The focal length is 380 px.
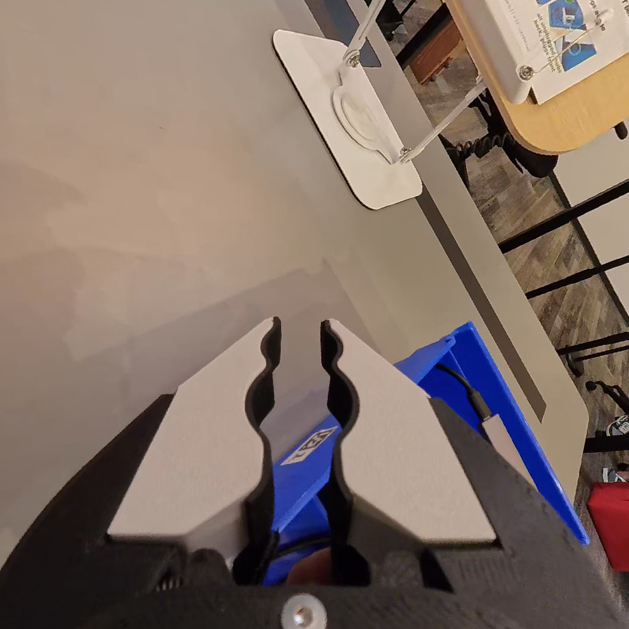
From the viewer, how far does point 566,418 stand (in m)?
0.618

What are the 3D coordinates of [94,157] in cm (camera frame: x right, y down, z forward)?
(-15.1, -10.4, 26.6)

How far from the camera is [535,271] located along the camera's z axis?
117.04 inches

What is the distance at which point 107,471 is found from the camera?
69mm

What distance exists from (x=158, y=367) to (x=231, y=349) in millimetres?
148

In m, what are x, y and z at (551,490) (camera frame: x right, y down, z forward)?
(0.194, 0.147, 0.300)

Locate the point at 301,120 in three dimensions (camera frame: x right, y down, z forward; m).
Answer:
(-0.016, -0.208, 0.441)

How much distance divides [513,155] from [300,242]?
6.096 ft

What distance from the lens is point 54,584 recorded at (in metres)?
0.050

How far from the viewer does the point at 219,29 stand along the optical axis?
0.405 metres

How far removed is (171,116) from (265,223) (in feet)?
0.358

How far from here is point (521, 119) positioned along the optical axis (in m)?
0.373

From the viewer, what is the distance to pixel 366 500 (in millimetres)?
66

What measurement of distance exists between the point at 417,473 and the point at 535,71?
0.399 meters

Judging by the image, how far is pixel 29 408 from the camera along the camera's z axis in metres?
0.186

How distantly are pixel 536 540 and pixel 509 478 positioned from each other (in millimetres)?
13

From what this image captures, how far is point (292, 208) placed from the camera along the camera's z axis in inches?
14.86
